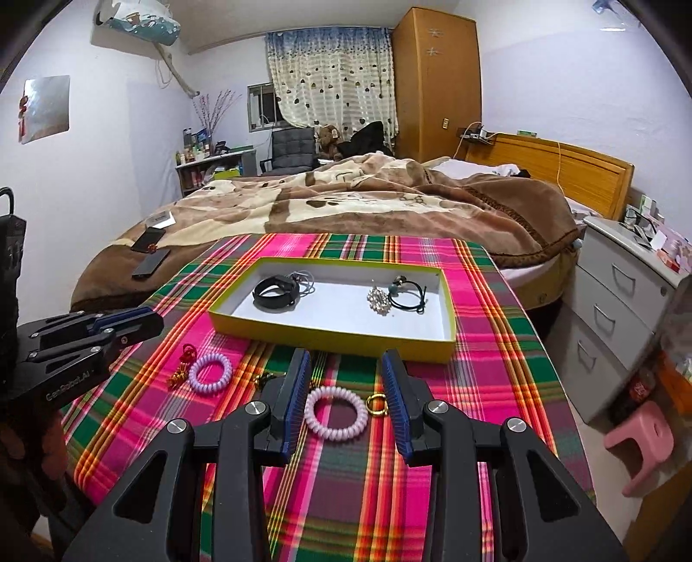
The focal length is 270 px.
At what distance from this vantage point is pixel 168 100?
1616 millimetres

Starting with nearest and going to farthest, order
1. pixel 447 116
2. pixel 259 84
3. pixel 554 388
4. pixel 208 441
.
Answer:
1. pixel 208 441
2. pixel 554 388
3. pixel 447 116
4. pixel 259 84

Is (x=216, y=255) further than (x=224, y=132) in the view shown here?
No

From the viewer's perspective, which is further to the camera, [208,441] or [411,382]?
[411,382]

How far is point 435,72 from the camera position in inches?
57.36

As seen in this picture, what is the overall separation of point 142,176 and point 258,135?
4.275ft

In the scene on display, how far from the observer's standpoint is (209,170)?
85.81 inches

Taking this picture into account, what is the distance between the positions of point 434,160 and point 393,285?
1.87 metres

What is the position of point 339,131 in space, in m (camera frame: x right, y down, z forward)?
(-0.043, -1.595, 2.342)

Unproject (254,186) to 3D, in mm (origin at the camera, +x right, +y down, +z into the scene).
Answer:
(-503, -578, 1353)

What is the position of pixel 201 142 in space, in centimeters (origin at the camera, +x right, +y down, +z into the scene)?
(-149.5, -155.3, 218.1)

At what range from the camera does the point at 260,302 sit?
343 millimetres

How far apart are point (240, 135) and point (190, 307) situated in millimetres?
2703

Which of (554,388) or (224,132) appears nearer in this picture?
(554,388)

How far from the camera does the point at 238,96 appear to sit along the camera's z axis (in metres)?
2.08

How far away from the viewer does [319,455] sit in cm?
17.9

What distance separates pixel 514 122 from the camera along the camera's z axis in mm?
1247

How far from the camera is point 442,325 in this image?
30.4 centimetres

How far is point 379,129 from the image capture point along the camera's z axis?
7.617ft

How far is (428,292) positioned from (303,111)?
2.63 m

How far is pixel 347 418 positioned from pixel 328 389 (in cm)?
3.2

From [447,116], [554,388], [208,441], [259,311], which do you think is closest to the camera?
[208,441]

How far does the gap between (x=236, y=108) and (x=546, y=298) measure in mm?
3022
